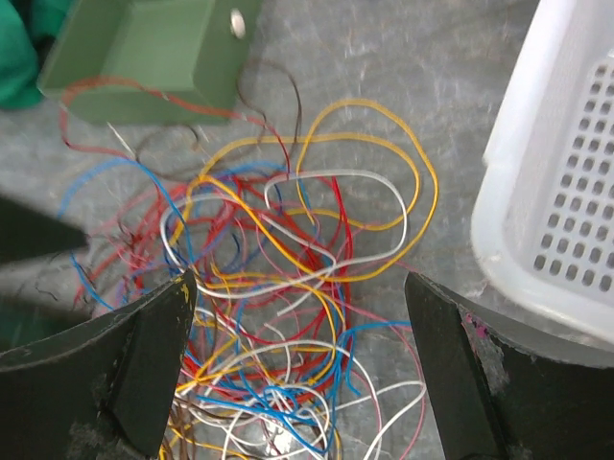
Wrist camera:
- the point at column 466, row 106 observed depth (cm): 30.6
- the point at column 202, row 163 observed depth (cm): 36.6
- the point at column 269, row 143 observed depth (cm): 35.2
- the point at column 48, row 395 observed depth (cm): 6.4
